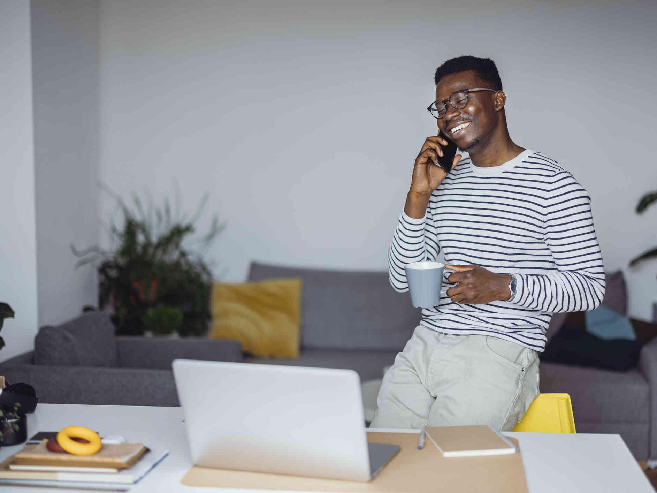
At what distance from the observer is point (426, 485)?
96cm

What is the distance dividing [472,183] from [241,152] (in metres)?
2.59

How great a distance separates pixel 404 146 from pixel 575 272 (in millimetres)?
2543

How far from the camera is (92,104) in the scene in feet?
12.6

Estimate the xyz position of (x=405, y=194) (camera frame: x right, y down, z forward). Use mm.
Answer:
(467, -317, 3878)

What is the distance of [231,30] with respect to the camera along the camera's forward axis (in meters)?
3.88

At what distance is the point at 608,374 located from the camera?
9.75 ft

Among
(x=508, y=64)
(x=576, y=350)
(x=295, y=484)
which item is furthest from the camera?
(x=508, y=64)

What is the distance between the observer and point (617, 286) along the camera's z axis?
3.42m

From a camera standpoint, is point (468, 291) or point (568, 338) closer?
point (468, 291)

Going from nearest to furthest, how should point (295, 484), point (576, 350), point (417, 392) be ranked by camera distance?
point (295, 484) → point (417, 392) → point (576, 350)

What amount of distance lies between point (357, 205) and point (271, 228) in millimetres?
546

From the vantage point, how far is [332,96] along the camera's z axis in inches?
152

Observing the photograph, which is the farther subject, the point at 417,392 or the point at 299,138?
the point at 299,138

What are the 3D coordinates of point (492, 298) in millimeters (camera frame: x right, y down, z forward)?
(336, 107, 1316)

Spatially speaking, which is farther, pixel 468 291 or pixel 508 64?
pixel 508 64

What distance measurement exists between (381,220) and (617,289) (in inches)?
53.6

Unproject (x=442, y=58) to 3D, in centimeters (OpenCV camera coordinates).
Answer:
(67, -110, 376)

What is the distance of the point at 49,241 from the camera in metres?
3.30

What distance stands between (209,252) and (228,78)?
42.0 inches

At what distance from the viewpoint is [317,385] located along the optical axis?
35.3 inches

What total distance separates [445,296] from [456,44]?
263cm

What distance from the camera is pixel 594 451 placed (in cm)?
110
